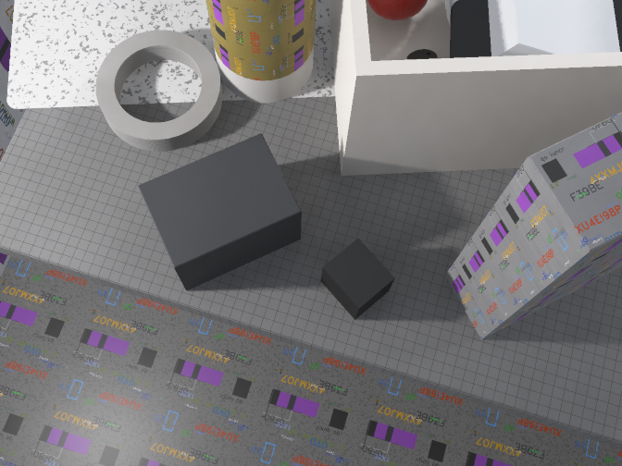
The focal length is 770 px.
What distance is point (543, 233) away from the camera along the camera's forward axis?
43.9 cm

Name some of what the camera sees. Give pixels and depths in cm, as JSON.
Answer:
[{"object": "block", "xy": [356, 278], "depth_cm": 60.0}, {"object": "box", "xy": [595, 203], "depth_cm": 40.8}]

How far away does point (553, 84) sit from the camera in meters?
0.54

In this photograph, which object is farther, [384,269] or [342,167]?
[342,167]

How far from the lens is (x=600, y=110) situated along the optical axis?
58.1 cm

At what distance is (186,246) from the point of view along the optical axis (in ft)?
1.89

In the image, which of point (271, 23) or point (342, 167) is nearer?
point (271, 23)

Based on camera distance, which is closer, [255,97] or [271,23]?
[271,23]

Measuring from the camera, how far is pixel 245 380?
141.1cm

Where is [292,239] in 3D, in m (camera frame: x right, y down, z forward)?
(-0.015, 0.005, 0.641)

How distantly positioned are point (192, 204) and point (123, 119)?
125 mm

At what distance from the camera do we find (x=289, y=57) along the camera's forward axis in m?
0.63

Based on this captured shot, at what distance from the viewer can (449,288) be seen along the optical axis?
2.108ft

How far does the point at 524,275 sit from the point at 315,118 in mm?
272

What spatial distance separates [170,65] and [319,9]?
0.490 feet

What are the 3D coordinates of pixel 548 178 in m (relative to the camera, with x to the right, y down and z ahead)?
(0.127, -0.029, 0.412)

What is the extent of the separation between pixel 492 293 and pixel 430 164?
0.15 m

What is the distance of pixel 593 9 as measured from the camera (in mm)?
593
